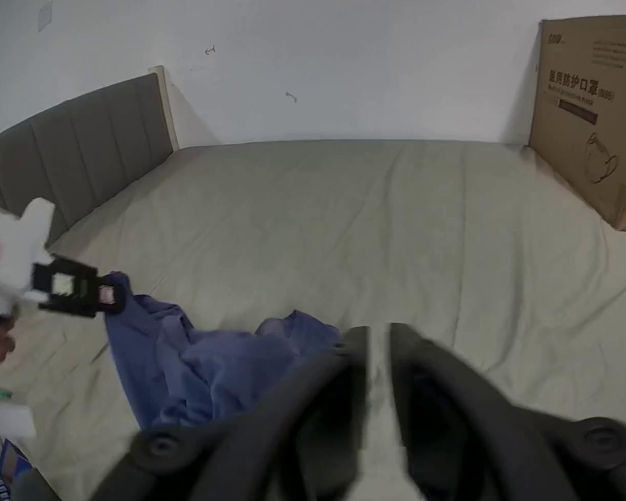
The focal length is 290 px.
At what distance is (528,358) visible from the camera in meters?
0.278

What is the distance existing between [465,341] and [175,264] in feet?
1.646

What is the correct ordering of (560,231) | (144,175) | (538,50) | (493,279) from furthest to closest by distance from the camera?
1. (144,175)
2. (538,50)
3. (560,231)
4. (493,279)

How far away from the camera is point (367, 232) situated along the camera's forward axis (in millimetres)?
539

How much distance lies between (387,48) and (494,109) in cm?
45.3

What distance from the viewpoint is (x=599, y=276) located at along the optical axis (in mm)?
330

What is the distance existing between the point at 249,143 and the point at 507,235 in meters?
0.985

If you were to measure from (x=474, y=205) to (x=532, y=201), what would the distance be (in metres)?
0.159

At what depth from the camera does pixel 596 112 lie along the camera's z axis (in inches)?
16.35

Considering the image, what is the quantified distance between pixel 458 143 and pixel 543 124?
0.324m

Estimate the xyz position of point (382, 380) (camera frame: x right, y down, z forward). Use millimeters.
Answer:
(69, 147, 302)

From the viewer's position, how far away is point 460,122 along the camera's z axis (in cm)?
88.3

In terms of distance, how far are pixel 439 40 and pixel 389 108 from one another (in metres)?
0.306

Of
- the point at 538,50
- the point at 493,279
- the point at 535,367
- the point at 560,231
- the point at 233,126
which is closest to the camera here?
the point at 535,367

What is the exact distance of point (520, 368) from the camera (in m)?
0.272

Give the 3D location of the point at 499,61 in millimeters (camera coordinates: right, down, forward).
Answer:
(621, -643, 707)

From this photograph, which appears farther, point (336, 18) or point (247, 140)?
point (247, 140)

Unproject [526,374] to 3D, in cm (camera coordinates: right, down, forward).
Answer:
(23.7, 16.1, 26.4)

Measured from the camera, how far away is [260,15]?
0.818 m

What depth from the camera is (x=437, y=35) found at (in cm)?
72.1

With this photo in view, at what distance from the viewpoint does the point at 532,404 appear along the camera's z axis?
0.235 m

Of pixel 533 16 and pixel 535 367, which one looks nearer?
pixel 535 367

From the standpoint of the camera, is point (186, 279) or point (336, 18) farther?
point (336, 18)
